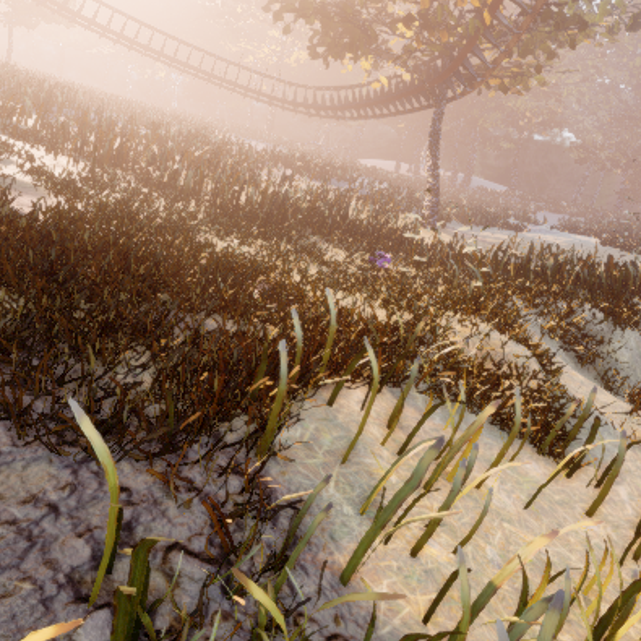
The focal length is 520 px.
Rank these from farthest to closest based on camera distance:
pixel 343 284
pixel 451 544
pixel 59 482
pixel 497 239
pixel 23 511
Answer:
pixel 497 239 → pixel 343 284 → pixel 451 544 → pixel 59 482 → pixel 23 511

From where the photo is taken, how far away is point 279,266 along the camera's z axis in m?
11.1

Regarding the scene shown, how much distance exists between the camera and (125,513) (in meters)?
3.34

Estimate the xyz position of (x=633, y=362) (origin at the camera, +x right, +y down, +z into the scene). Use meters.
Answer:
(6.74, 0.83, 11.31)

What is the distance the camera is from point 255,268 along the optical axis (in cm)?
905

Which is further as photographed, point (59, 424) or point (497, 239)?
point (497, 239)

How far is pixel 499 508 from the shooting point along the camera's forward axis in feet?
18.6

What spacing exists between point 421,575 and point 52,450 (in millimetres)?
2701

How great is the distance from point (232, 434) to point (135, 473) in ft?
3.12

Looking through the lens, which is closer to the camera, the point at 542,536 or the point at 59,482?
the point at 542,536

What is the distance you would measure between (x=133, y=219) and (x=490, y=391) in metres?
7.36

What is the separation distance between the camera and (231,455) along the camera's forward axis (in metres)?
4.19

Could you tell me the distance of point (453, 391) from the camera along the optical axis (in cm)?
770

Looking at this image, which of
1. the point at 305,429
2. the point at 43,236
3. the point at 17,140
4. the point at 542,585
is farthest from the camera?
the point at 17,140

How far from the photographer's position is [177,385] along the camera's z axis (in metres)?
4.47

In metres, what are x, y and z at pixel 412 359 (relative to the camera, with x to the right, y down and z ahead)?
(1.35, 0.51, 7.68)

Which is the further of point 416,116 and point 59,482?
point 416,116

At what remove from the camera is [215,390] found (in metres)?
4.28

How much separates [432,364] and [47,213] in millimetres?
6772

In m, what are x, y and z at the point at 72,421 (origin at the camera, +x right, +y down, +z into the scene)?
(-1.71, 0.66, 3.71)

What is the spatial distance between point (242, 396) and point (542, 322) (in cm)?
880

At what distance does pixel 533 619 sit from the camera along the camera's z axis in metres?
2.66

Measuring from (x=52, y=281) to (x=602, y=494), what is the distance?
6.76 m
